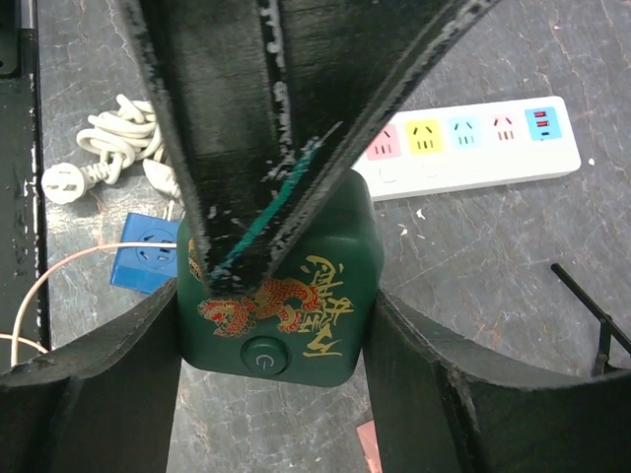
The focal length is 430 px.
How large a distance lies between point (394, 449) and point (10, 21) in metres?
0.483

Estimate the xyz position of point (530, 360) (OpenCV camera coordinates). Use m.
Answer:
(0.205, 0.119, 0.425)

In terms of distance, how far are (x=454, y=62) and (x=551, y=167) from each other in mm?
147

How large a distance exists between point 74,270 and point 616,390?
0.400m

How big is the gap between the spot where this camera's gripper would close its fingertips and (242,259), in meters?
0.054

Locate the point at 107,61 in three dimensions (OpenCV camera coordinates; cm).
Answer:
(-20.2, -17.1, 39.7)

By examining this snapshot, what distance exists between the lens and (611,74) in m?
0.500

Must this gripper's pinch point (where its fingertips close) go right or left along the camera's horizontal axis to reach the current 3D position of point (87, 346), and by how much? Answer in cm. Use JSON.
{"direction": "left", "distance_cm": 3.2}

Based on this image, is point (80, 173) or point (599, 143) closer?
point (80, 173)

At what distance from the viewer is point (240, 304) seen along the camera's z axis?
12.0cm

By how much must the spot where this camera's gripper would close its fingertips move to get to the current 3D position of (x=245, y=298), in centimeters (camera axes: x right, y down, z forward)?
(-0.5, 0.0, -3.0)

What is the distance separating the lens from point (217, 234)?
3.51 inches

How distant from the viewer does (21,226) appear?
14.10 inches

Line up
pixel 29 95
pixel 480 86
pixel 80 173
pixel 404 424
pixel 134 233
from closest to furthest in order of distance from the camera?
pixel 404 424
pixel 134 233
pixel 80 173
pixel 29 95
pixel 480 86

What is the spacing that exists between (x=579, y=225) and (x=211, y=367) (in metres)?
0.450

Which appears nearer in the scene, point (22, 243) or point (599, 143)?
point (22, 243)

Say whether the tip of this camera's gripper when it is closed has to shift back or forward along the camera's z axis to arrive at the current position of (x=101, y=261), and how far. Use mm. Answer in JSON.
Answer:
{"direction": "forward", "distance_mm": 217}

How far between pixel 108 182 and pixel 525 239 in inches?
16.03

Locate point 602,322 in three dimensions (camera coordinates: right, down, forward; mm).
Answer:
(258, 78, 405)

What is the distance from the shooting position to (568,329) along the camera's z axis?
0.437 meters

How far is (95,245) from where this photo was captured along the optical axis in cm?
36.7

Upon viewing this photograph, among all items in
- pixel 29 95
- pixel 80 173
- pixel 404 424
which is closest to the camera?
pixel 404 424

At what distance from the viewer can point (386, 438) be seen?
11.4cm

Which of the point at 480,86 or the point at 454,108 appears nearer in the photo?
the point at 454,108

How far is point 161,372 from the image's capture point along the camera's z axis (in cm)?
10.7

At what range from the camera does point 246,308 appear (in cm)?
12.0

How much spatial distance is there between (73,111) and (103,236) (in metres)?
0.124
